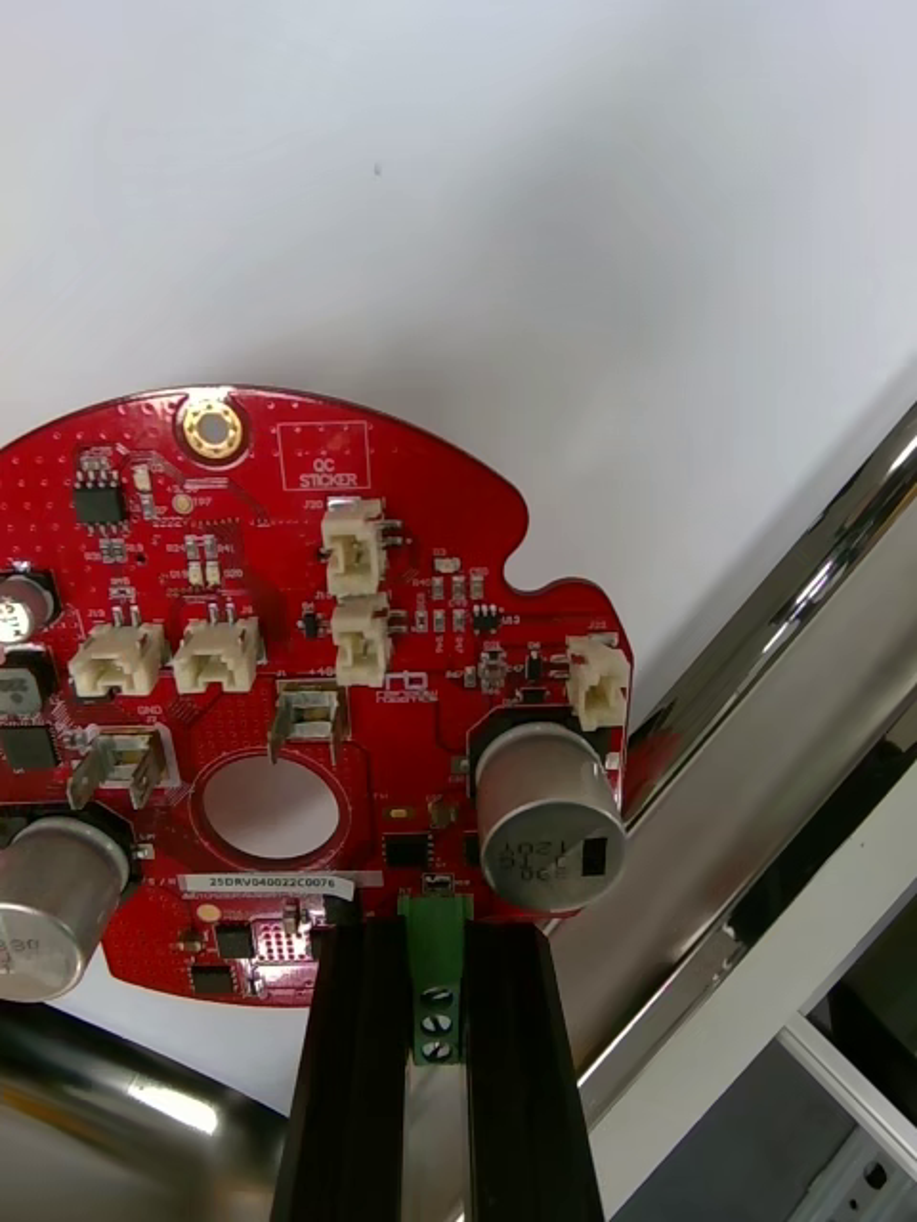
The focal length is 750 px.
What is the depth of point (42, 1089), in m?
0.123
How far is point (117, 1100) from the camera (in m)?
0.129
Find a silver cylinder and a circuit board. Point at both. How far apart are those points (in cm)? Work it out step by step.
Silver cylinder: pixel (545, 816), depth ≈ 8.6 cm
Circuit board: pixel (153, 600), depth ≈ 9.1 cm
Difference across the image ≈ 5.3 cm
Depth difference = 9.1 - 8.6 = 0.5 cm
Straight-line distance = √(difference across the image² + depth difference²) = √(5.3² + 0.5²) = 5.3 cm
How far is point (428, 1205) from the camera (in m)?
0.125
